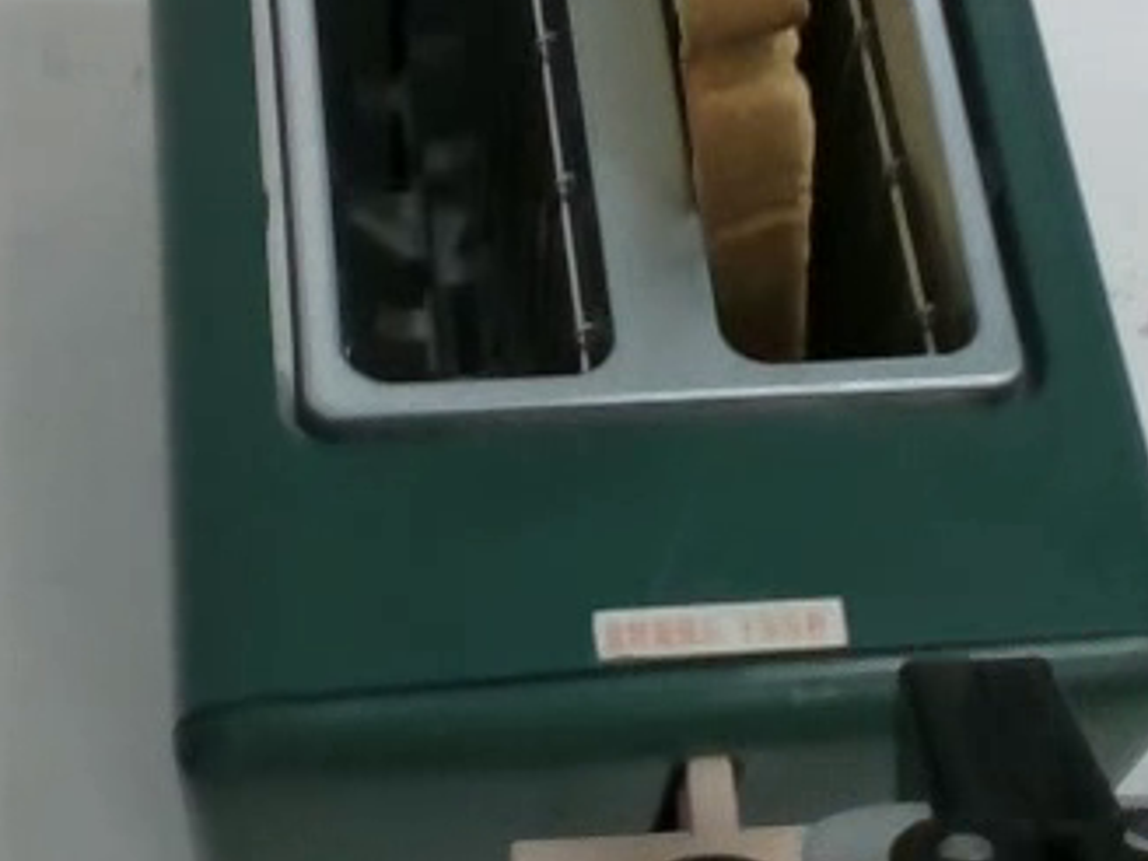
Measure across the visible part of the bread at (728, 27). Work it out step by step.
Physical size ≈ 1.7 cm
Opposite edges: (676, 35), (808, 16)
Apparent size = √((808 − 676)² + (35 − 16)²) = 133 px
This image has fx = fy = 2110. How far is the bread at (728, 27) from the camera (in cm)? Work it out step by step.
Depth = focal length × physical size / apparent size = 2110 × 1.7 / 133 = 27.0 cm
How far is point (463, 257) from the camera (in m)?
0.388
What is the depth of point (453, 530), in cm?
25.4
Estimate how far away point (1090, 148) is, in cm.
49.3
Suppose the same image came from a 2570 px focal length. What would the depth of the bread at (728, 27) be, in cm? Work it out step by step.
Depth = focal length × physical size / apparent size = 2570 × 1.7 / 133 = 32.8 cm
